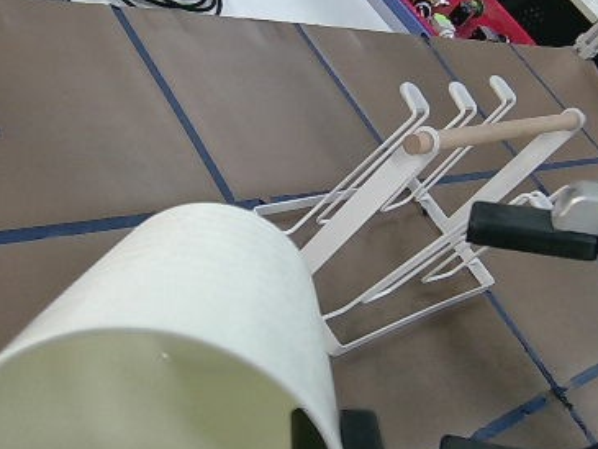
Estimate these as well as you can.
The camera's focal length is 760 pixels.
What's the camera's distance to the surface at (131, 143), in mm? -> 593
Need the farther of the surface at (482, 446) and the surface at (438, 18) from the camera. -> surface at (438, 18)
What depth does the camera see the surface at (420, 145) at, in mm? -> 473
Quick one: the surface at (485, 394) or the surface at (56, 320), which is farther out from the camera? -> surface at (485, 394)
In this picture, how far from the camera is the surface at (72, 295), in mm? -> 162
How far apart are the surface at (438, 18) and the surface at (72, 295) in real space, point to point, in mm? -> 1139
